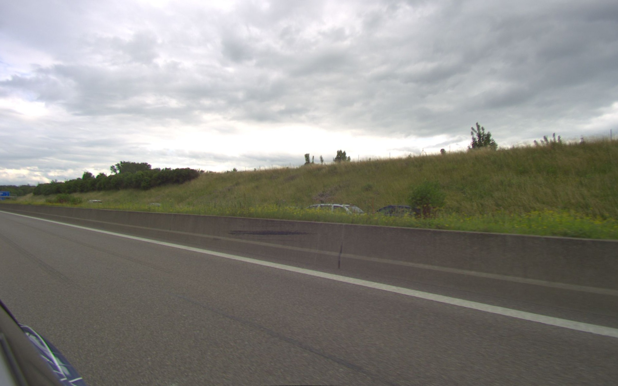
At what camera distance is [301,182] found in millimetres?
55212

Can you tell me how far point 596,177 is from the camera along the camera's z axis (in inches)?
1133

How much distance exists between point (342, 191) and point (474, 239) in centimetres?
4123

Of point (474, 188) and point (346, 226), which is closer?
point (346, 226)

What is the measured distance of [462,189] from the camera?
34.5 meters

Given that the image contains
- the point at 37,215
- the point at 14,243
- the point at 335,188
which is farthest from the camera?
the point at 335,188

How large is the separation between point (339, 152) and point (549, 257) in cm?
6160

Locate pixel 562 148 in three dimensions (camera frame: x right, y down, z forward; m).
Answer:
(27.53, -4.50, 34.19)

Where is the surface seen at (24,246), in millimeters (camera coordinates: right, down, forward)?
(-8875, 1678, 10190)

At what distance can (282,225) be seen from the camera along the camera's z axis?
7919 mm

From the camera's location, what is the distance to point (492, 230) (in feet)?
16.7

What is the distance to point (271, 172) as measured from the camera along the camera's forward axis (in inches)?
2593

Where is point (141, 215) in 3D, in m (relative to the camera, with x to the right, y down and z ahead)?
(-6.84, 0.94, 13.46)

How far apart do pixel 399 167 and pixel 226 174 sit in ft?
149

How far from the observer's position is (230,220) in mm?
9322

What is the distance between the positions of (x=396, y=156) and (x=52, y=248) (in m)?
44.5

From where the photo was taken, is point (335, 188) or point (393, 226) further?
point (335, 188)

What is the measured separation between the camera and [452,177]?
38.1 meters

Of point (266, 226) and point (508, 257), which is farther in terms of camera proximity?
point (266, 226)

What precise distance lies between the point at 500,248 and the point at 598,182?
32.4 meters

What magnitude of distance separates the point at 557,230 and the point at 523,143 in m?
39.7

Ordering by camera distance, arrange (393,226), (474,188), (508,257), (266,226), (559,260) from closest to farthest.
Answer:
(559,260) → (508,257) → (393,226) → (266,226) → (474,188)

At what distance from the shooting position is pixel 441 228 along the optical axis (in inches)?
227
